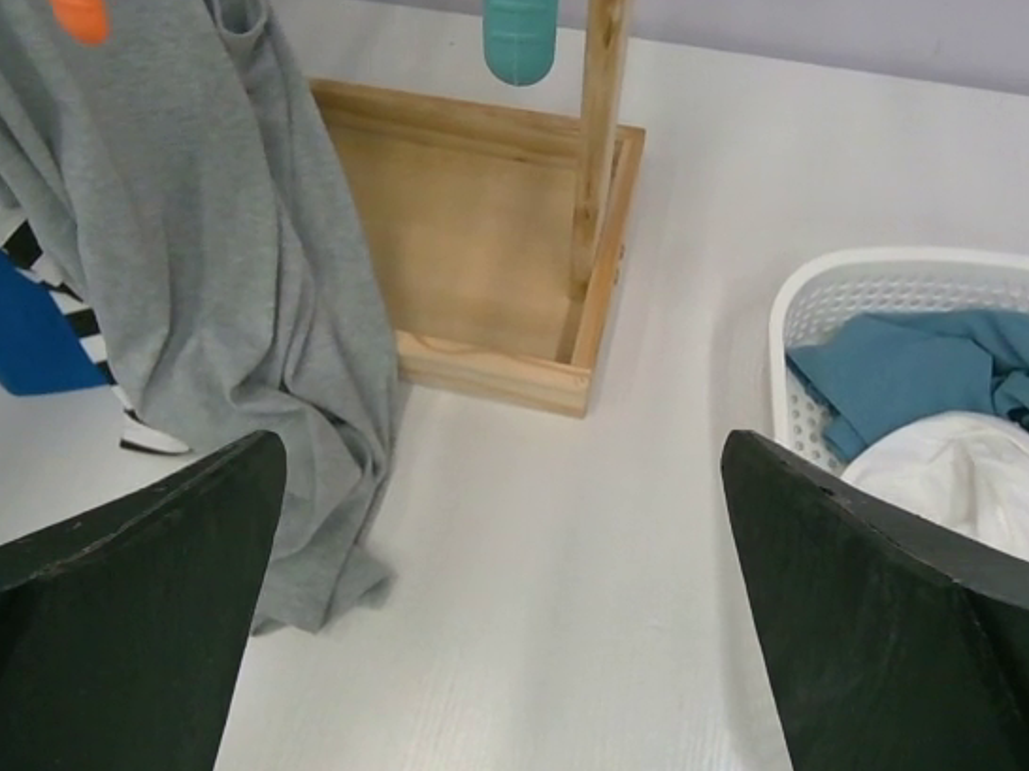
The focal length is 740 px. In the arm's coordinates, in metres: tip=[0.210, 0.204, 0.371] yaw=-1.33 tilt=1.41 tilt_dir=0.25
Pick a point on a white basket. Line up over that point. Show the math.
White basket: pixel (841, 285)
Where the gripper would land: (533, 668)
Error right in the image ~ 0.216 m
Error up in the image ~ 0.233 m
Image right, in the arm's axes = (cos(yaw), sin(yaw)) = (cos(-1.33), sin(-1.33)) = (0.238, -0.971)
Image up, in the arm's axes = (-sin(yaw), cos(yaw)) = (0.971, 0.238)
Move = error right * image right + error up * image up = 0.216 * (0.238, -0.971) + 0.233 * (0.971, 0.238) = (0.278, -0.154) m
Goal = tip + move = (0.210, 0.204) + (0.278, -0.154) = (0.488, 0.050) m
Length of the move = sqrt(0.278**2 + (-0.154)**2) = 0.318 m
Lined up before the move (within 0.02 m)? 0.318 >= 0.02, so no
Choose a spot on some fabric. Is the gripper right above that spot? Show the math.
Fabric: pixel (163, 153)
Where the gripper would land: (533, 668)
Error right in the image ~ -0.210 m
Error up in the image ~ 0.252 m
Image right, in the arm's axes = (cos(yaw), sin(yaw)) = (cos(-1.33), sin(-1.33)) = (0.238, -0.971)
Image up, in the arm's axes = (-sin(yaw), cos(yaw)) = (0.971, 0.238)
Move = error right * image right + error up * image up = -0.210 * (0.238, -0.971) + 0.252 * (0.971, 0.238) = (0.195, 0.264) m
Goal = tip + move = (0.210, 0.204) + (0.195, 0.264) = (0.405, 0.468) m
Length of the move = sqrt(0.195**2 + 0.264**2) = 0.328 m
Lined up (within 0.02 m)? 0.328 >= 0.02, so no
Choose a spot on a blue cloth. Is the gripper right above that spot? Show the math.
Blue cloth: pixel (890, 370)
Where the gripper would land: (533, 668)
Error right in the image ~ 0.249 m
Error up in the image ~ 0.184 m
Image right, in the arm's axes = (cos(yaw), sin(yaw)) = (cos(-1.33), sin(-1.33)) = (0.238, -0.971)
Image up, in the arm's axes = (-sin(yaw), cos(yaw)) = (0.971, 0.238)
Move = error right * image right + error up * image up = 0.249 * (0.238, -0.971) + 0.184 * (0.971, 0.238) = (0.238, -0.198) m
Goal = tip + move = (0.210, 0.204) + (0.238, -0.198) = (0.448, 0.006) m
Length of the move = sqrt(0.238**2 + (-0.198)**2) = 0.310 m
Lined up (within 0.02 m)? 0.310 >= 0.02, so no
